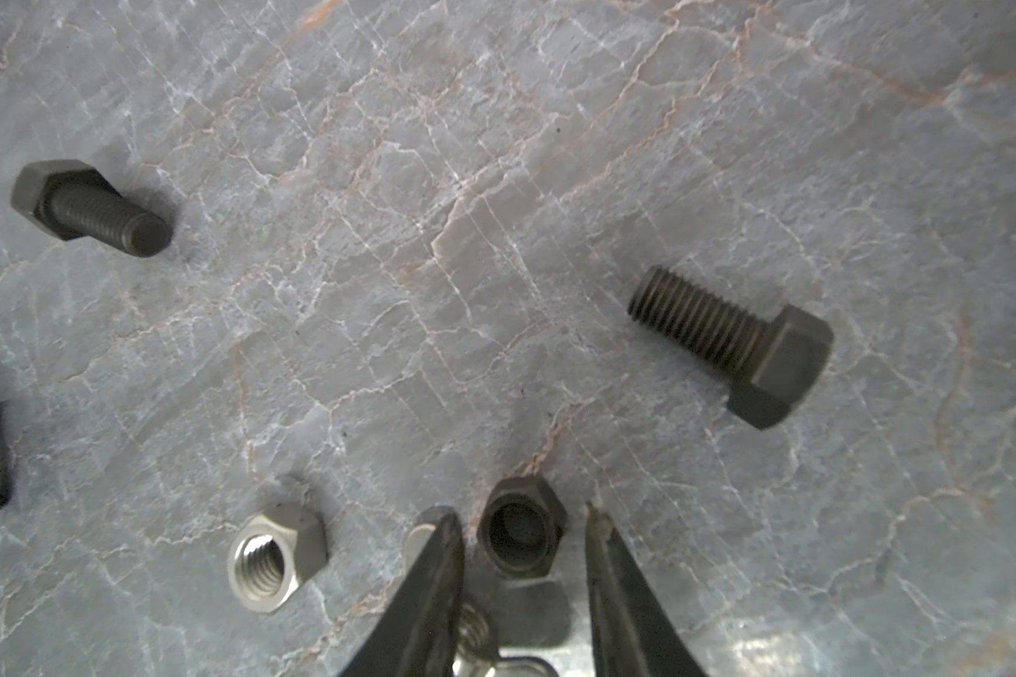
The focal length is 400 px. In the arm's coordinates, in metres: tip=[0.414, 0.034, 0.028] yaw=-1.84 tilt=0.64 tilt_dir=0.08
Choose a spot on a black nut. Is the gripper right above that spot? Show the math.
Black nut: pixel (523, 531)
Going straight down, the gripper lands at: (528, 519)
Error right in the picture ~ -0.001 m
Error up in the picture ~ -0.002 m
Picture right, in the arm's axes = (cos(yaw), sin(yaw)) = (cos(-1.84), sin(-1.84)) = (-0.266, -0.964)
Picture up, in the arm's axes = (-sin(yaw), cos(yaw)) = (0.964, -0.266)
Move = error right * picture right + error up * picture up = -0.001 * (-0.266, -0.964) + (-0.002) * (0.964, -0.266) = (-0.002, 0.001) m
Goal = tip + move = (0.414, 0.034) + (-0.002, 0.001) = (0.412, 0.035) m
Length of the move = sqrt((-0.002)**2 + 0.001**2) = 0.002 m
Lined up (within 0.02 m)? 0.002 < 0.02, so yes
